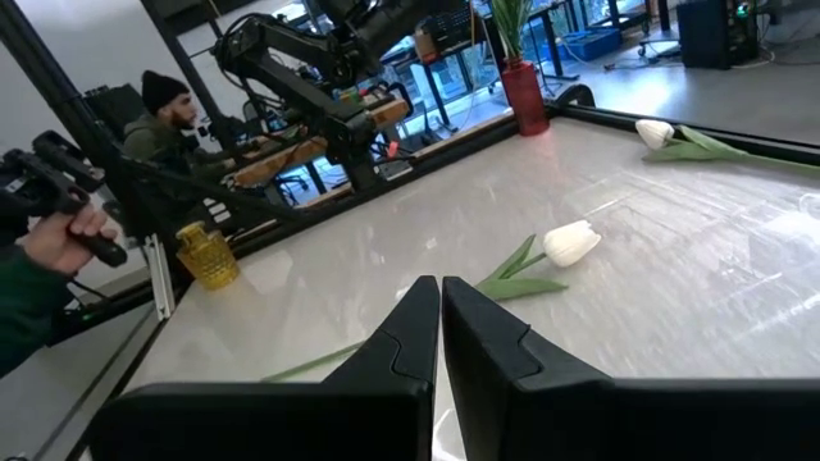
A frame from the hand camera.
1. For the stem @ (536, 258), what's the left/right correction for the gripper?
Right 10.5 centimetres
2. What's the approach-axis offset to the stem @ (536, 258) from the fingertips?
About 25.3 centimetres
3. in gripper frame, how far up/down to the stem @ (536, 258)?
Down 10.4 centimetres
